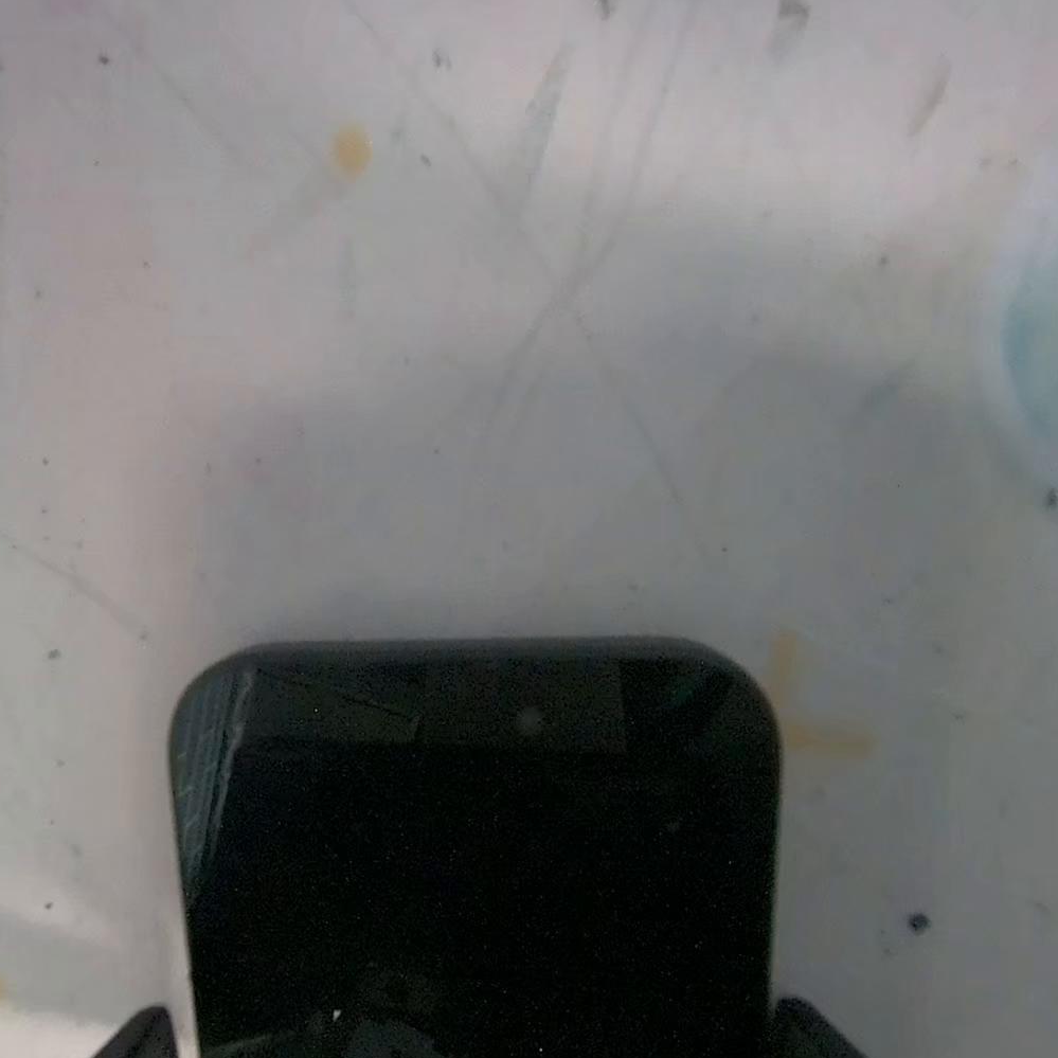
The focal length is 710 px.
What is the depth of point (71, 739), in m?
0.10
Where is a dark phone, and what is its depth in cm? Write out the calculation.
Position in the image: (476, 865)
Edges: (184, 919), (771, 919)
Size in pixels = 771 - 184 = 587 px
True size: about 7.4 cm
Depth = focal length * true size / size in pixels = 710 * 7.4 / 587 = 9.0 cm
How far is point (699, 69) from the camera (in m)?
0.08
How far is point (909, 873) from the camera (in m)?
0.09
